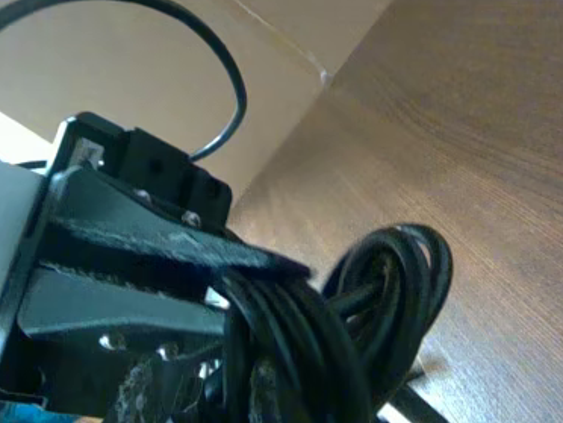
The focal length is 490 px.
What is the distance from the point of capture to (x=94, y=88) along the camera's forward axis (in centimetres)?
86.6

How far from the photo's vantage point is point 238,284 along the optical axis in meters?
0.12

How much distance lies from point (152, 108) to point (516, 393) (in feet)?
2.48

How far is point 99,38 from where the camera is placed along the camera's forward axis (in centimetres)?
83.3

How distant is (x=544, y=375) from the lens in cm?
32.2

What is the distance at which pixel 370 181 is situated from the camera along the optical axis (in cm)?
61.8

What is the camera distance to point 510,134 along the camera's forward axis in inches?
18.29

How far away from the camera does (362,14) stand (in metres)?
0.90

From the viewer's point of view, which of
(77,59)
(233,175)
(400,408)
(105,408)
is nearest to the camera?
(105,408)

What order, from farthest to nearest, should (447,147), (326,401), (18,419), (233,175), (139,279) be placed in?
(18,419) → (233,175) → (447,147) → (139,279) → (326,401)

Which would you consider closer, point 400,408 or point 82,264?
point 82,264

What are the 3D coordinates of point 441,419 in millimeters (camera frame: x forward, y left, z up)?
(361, -110, -145)

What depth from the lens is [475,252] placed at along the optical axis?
420 millimetres

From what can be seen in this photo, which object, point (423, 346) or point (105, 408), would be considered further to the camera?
point (423, 346)

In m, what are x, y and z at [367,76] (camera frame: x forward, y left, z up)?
(0.799, -0.133, 0.214)

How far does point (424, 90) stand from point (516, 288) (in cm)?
33.0

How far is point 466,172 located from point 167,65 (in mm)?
592

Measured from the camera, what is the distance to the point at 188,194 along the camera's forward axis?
18.7cm

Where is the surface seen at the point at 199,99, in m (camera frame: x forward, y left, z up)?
(0.909, 0.156, 0.210)

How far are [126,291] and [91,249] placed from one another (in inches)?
1.11

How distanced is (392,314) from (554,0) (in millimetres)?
515

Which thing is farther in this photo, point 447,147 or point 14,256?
point 447,147

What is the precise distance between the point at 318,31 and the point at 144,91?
33.7 cm
